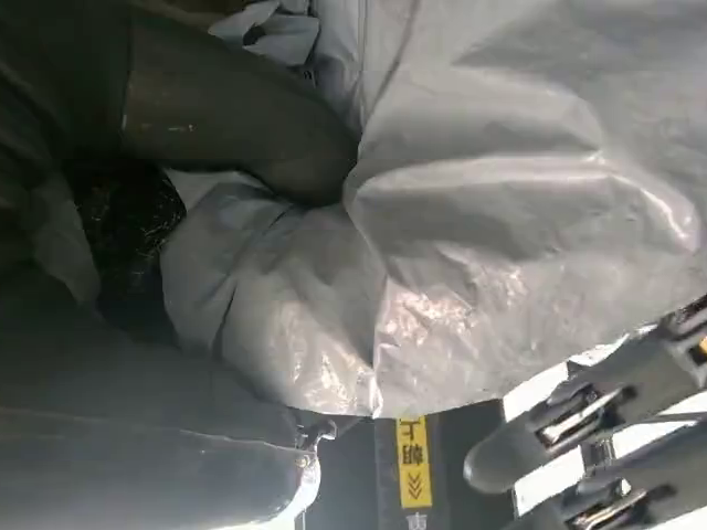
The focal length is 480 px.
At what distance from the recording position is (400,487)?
0.303 m

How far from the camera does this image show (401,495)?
0.302 metres

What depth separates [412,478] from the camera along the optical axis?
11.99 inches

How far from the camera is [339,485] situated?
0.991 ft
